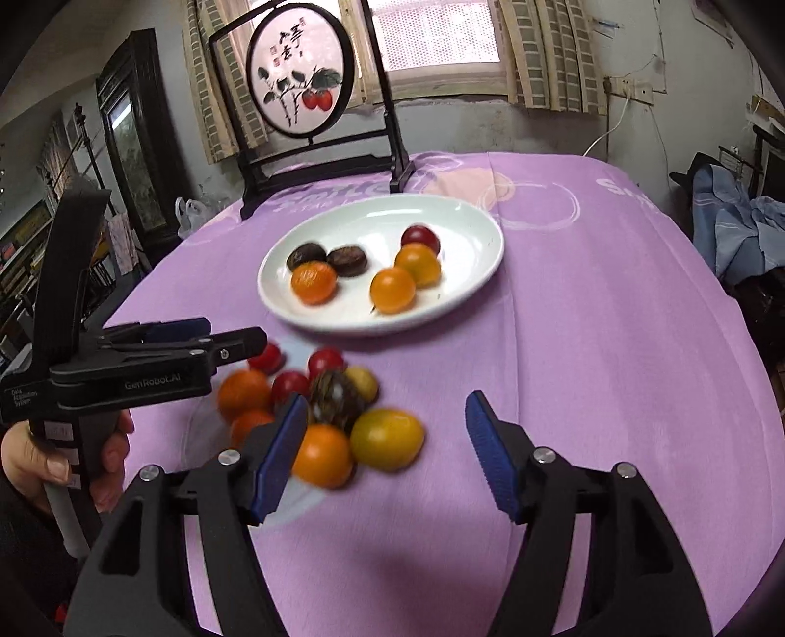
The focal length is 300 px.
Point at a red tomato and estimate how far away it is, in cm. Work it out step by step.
Pixel: (415, 233)
Endpoints: (403, 233), (439, 242)
Size in pixels = √((439 − 403)² + (242 − 233)²) = 37 px
Real size ≈ 3.6 cm
Depth = focal length × real size ÷ size in pixels = 300 × 3.6 ÷ 37 = 29.2 cm
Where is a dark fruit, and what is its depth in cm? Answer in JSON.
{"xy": [350, 261], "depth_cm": 29.4}
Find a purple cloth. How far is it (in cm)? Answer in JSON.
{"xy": [603, 337], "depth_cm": 19.1}
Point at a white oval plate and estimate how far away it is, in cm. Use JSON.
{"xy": [372, 224], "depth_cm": 38.2}
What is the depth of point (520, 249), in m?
0.29
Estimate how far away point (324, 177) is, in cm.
55.1
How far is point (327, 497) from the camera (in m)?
0.16
